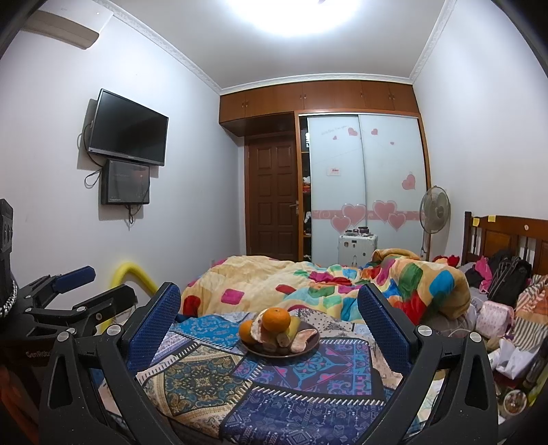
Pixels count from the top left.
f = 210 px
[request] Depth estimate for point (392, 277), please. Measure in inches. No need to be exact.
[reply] approximately 33 inches
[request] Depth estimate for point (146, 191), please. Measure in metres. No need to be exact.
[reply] approximately 1.35 metres
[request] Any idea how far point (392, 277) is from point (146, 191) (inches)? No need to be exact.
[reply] approximately 64 inches
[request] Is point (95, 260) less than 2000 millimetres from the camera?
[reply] yep
